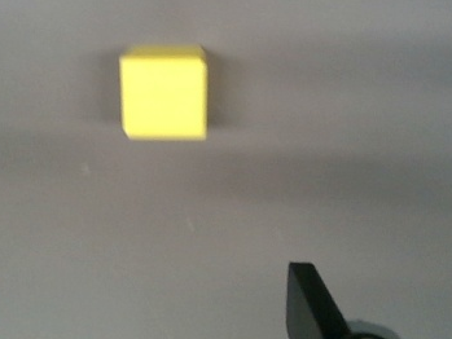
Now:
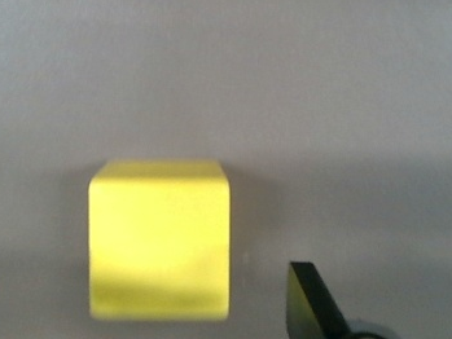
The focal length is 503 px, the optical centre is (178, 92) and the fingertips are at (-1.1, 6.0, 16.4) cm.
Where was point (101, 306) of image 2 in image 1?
[132, 131]
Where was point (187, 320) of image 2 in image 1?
[181, 140]
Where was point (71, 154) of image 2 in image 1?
[103, 41]
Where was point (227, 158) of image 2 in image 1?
[209, 43]
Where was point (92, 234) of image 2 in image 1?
[123, 91]
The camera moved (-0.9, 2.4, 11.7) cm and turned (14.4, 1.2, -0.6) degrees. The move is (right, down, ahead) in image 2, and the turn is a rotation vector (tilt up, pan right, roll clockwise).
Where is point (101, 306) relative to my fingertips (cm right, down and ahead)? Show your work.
Match in image 1: (132, 131)
Lens distortion: small
Corrected for the turn = (132, 131) rotated by (-14.4, -1.2, 0.6) degrees = (117, 263)
Shift in y = 263 - 306 = -43 px
Pixels from centre = 263 - 92 = 171 px
Depth = (focal length * move down - pixels from centre * move ahead) / shift = (503 * 2.4 - 171 * 11.7) / (-43) = (1207.2 - 2000.7) / (-43) = -793.5 / (-43) = 18.5 cm
Right of the camera = (x - centre x) * depth / focal length = (101 - 178) * 18.5 / 503 = -2.8 cm
Down from the camera = (y - centre y) * depth / focal length = (306 - 92) * 18.5 / 503 = 7.9 cm
Offset = (right, down, depth) - fingertips = (-2.8, 7.9, 18.5) - (-1.1, 6.0, 16.4) = (-1.7, 1.9, 2.1) cm
Would the fingertips close on that exact spot? no
